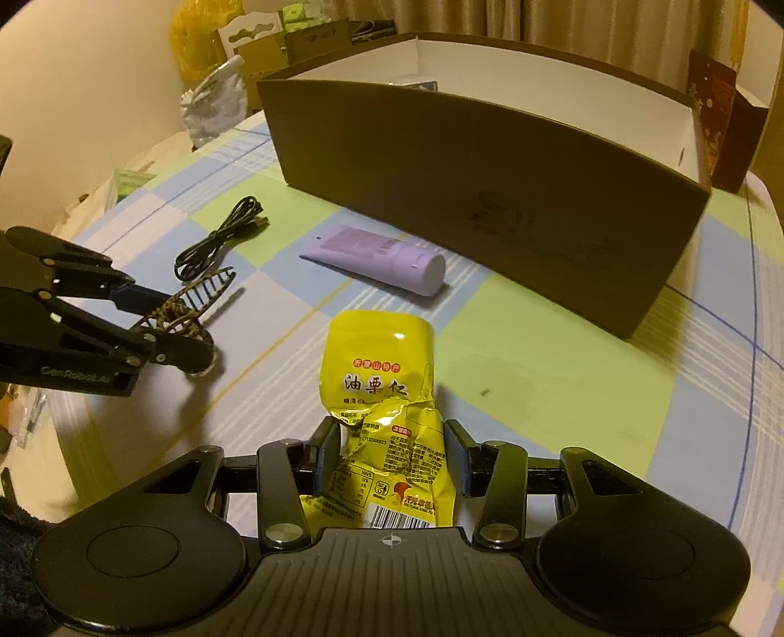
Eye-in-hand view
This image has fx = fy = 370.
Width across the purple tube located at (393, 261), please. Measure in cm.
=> 2.9 centimeters
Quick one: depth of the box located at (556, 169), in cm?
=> 15.4 centimeters
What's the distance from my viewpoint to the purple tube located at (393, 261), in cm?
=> 22.0 centimeters
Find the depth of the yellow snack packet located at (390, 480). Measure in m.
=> 0.112 meters
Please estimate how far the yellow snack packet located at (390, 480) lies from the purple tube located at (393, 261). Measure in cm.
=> 14.3 centimeters
